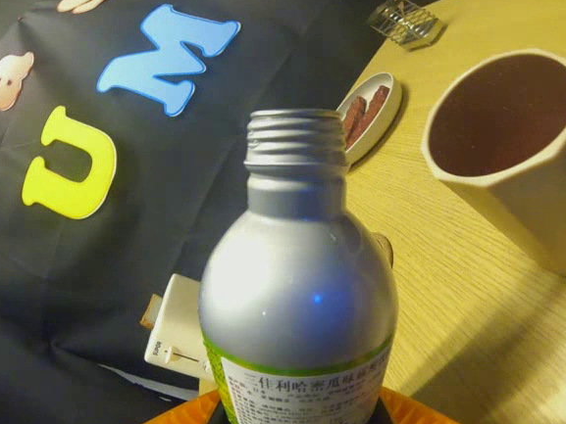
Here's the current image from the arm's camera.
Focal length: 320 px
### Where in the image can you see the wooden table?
546,360

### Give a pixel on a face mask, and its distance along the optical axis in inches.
not in view

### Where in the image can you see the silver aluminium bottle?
298,292

